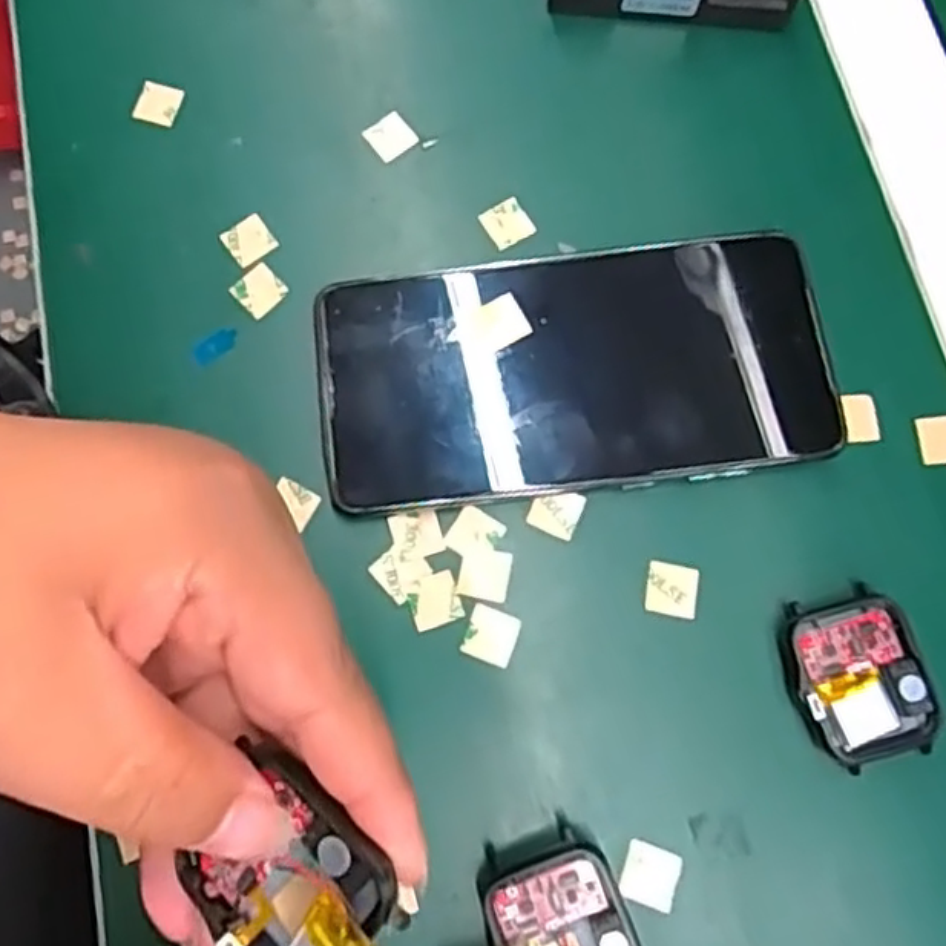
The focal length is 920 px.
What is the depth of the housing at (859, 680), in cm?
27.6
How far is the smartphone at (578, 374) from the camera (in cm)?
30.2
